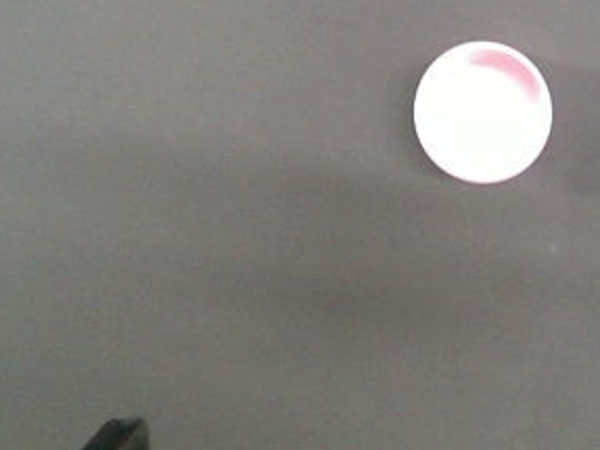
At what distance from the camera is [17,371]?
2.275ft

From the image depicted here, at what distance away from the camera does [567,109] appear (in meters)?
0.496

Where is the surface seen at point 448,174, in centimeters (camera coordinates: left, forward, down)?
(-10.0, 53.4, -3.4)

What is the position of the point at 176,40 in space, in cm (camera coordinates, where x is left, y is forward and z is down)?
(8.4, 57.0, -12.8)

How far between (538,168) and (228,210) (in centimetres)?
22.1

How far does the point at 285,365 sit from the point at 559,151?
0.255 meters

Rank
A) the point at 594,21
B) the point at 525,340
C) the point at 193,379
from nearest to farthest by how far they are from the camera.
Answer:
the point at 594,21 → the point at 525,340 → the point at 193,379

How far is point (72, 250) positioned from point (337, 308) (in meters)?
0.210

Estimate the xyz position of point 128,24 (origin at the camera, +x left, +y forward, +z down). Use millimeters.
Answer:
(118, 578, -141)

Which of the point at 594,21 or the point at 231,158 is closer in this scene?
the point at 594,21

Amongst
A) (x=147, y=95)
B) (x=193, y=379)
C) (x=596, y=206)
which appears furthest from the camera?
(x=193, y=379)

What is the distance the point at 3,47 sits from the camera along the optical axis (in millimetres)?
616

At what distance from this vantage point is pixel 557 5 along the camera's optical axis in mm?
480

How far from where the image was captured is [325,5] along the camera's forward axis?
52.9 cm

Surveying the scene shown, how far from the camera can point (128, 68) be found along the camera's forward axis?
588 mm

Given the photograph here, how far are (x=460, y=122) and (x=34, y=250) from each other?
0.348 meters

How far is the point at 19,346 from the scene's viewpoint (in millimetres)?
686

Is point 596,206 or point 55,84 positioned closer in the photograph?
point 596,206

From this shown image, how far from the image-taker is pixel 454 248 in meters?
0.546

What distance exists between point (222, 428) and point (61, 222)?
0.646 feet

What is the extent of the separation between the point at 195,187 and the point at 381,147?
0.463 ft

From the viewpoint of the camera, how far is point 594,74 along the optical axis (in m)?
0.484

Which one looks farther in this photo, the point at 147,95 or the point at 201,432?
the point at 201,432
